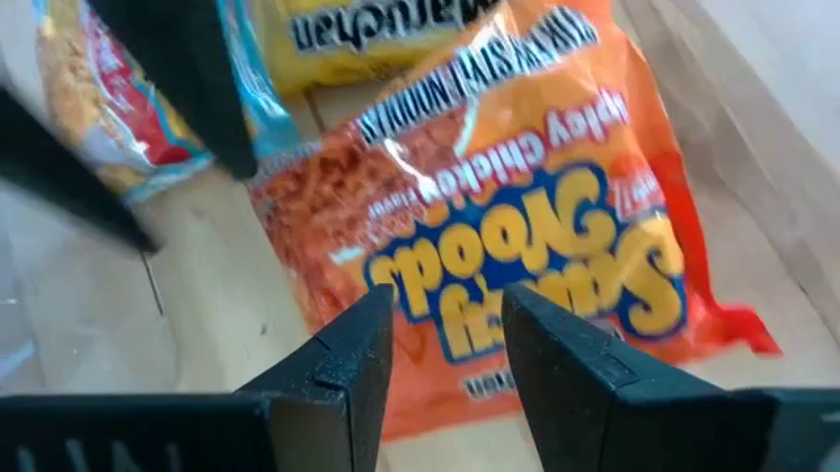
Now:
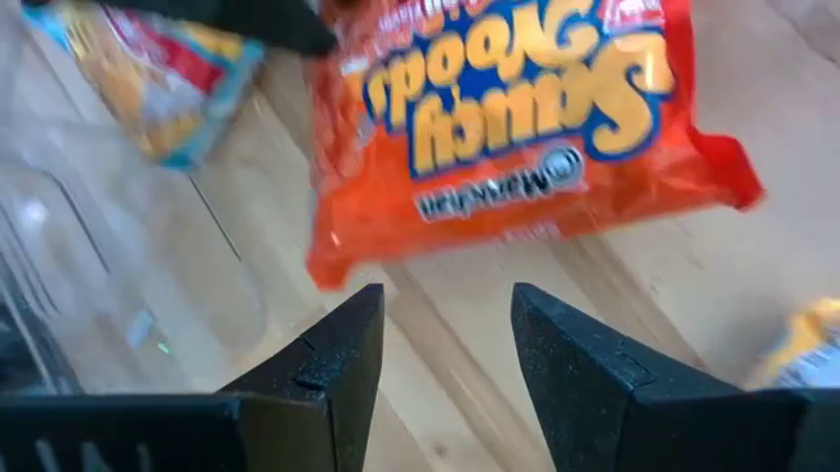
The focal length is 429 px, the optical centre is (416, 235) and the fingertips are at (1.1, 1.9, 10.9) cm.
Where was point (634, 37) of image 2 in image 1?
[648, 222]
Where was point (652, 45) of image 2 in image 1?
[665, 227]
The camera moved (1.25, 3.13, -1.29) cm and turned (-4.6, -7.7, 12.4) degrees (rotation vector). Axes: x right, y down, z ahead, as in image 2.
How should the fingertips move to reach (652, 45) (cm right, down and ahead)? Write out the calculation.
In image 1: (665, 227)
Lens distortion: small
Corrected for the turn = (665, 227) rotated by (4.6, 7.7, -12.4) degrees = (739, 125)
Disparity in x = 739 − 652 = 87 px
Pixels from centre = 739 − 416 = 323 px
Depth = (focal length × move right − pixels from centre × move ahead) ÷ disparity = (429 × 1.25 − 323 × (-1.29)) ÷ 87 = (536.25 − (-416.67)) ÷ 87 = 952.92 ÷ 87 = 11.0 cm
Right of the camera ≈ 6.2 cm
Down from the camera ≈ -5.0 cm
Offset = (right, down, depth) − fingertips = (6.2, -5.0, 11.0) − (1.1, 1.9, 10.9) = (5.1, -6.9, 0.1) cm
Between the fingers? no
